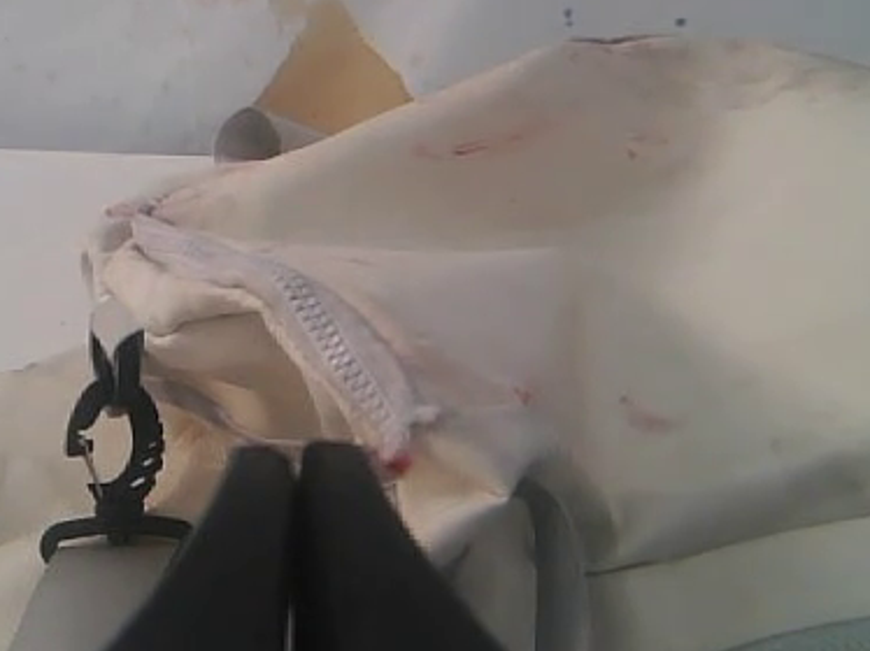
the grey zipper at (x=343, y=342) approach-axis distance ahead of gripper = 150 millimeters
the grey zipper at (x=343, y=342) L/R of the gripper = right
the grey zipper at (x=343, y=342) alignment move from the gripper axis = 14 millimeters right, then 57 millimeters down
